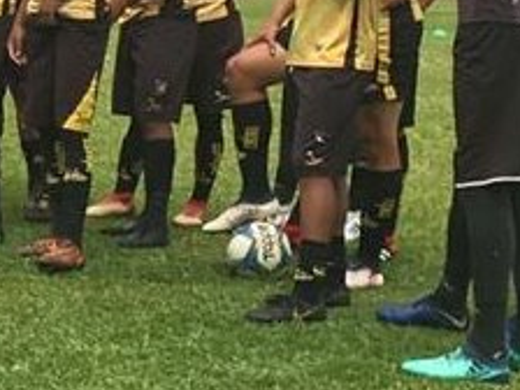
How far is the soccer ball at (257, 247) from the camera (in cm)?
805.1
